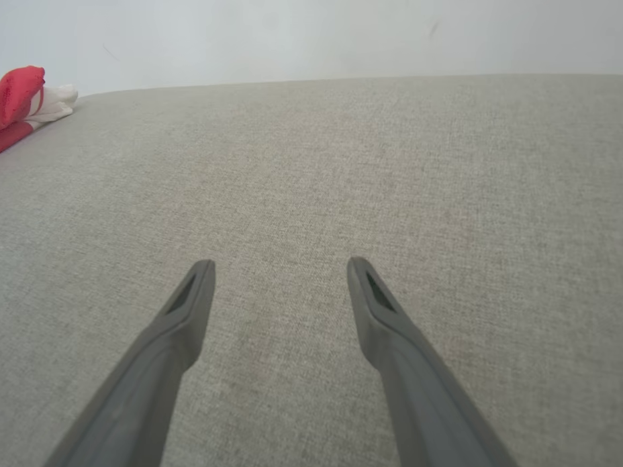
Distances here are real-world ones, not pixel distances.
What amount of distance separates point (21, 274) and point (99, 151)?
13.3 cm

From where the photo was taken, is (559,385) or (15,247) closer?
(559,385)

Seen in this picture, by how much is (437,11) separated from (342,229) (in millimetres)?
398

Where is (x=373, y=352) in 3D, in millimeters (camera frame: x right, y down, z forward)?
(16, 31, 84)

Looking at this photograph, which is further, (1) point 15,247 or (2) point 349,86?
(2) point 349,86

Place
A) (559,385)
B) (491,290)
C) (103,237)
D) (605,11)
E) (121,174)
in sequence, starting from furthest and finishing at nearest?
(605,11) > (121,174) > (103,237) > (491,290) > (559,385)

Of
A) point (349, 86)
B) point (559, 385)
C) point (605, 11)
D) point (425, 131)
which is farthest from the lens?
point (605, 11)

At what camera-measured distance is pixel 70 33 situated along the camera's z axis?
2.075 ft

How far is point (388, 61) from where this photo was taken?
472 millimetres

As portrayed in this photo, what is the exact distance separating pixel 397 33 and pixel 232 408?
0.485m

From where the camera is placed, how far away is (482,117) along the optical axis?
20.7 centimetres

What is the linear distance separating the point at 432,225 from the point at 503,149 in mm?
69

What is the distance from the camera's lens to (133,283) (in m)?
0.153

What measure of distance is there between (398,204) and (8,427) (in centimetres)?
19.4

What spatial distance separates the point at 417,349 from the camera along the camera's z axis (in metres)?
0.074

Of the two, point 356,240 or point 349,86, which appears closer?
point 356,240

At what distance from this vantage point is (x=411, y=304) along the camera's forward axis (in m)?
0.121

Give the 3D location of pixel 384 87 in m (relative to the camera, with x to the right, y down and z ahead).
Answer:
(0.056, -0.113, 0.267)

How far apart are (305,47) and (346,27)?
6.7 cm

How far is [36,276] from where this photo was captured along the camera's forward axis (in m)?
0.170

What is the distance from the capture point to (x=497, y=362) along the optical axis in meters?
0.103

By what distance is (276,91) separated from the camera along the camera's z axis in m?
0.303

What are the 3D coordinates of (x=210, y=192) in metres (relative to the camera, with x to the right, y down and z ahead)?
(-0.060, -0.024, 0.193)
